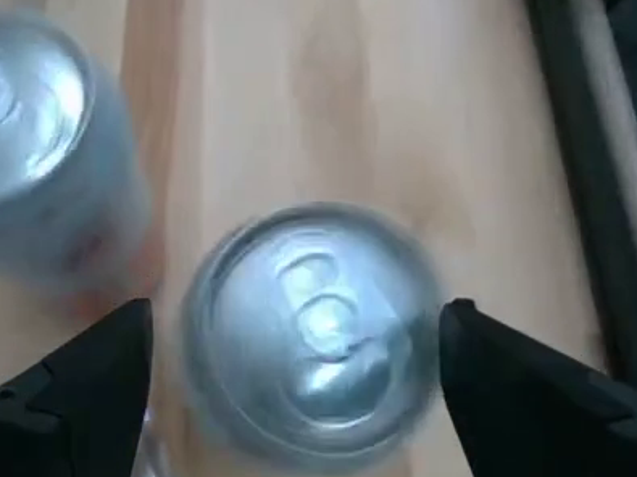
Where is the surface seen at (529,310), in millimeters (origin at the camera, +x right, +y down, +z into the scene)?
(87, 30, 231)

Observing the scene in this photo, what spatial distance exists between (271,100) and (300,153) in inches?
1.39

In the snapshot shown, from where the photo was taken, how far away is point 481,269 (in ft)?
0.775

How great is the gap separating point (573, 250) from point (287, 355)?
0.190m

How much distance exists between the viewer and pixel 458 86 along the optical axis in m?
0.279

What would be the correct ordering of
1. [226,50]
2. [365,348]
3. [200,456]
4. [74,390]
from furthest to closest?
[226,50] > [200,456] > [365,348] > [74,390]

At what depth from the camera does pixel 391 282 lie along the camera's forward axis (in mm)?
105

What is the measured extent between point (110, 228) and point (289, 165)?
0.122 meters

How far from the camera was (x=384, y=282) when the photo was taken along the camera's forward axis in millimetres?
104

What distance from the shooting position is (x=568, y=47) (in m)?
0.288

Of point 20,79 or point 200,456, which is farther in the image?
point 200,456

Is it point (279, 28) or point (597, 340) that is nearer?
point (597, 340)

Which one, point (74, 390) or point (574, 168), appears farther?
point (574, 168)

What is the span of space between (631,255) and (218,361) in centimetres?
21.2

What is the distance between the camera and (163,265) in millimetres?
222

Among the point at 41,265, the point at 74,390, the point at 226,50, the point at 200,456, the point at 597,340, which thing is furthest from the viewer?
the point at 226,50

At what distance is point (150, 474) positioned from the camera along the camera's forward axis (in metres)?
0.187

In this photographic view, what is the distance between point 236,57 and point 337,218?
0.196m

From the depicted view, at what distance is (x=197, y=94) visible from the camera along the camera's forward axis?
0.865 feet

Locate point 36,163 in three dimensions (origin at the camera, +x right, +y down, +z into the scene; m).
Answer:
(-0.061, -0.016, 0.105)

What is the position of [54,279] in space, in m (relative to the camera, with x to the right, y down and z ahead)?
(-0.076, 0.012, 0.140)

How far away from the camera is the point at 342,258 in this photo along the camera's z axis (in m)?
0.105

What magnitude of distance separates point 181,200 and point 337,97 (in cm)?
9.7
